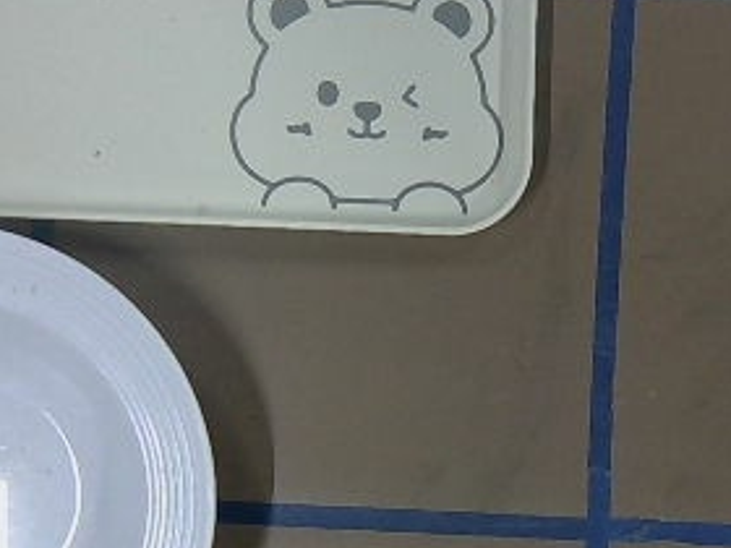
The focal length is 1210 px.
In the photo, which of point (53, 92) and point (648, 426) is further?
point (53, 92)

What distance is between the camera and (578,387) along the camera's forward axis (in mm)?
517

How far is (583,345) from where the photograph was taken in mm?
518

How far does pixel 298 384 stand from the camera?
20.89 inches

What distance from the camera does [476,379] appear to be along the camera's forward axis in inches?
20.55

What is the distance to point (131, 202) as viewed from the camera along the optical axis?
544mm

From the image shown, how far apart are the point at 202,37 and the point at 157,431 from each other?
0.17m

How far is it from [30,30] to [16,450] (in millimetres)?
179

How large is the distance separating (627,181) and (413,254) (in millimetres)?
98

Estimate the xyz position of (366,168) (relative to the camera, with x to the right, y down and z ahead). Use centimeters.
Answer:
(0.1, -4.5, 53.4)

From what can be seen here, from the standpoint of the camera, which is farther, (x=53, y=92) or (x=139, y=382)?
(x=53, y=92)

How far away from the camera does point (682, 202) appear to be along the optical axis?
20.43 inches

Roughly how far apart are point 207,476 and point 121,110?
0.16m

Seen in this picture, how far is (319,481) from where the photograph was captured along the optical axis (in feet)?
1.73

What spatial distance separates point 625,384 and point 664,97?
4.94 inches

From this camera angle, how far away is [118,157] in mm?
546

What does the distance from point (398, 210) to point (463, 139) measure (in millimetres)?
41

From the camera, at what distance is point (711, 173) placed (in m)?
0.52

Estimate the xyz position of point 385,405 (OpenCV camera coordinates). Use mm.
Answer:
(8, 57, 525)

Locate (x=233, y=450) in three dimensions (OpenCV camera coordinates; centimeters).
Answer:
(-5.6, 7.6, 53.1)
